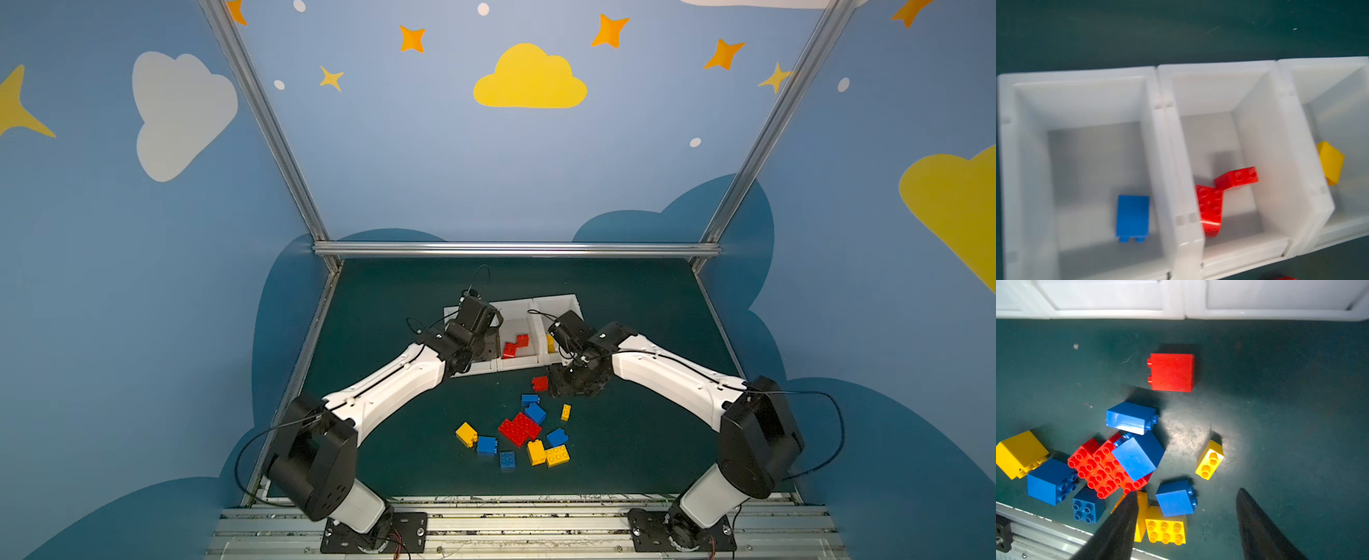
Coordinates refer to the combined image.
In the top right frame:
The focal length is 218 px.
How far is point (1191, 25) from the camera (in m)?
0.301
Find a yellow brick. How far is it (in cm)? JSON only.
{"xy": [1330, 162], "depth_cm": 24.8}
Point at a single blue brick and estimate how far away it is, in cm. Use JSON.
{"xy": [1133, 217], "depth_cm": 21.3}
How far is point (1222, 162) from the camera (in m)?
0.260
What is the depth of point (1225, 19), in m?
0.314
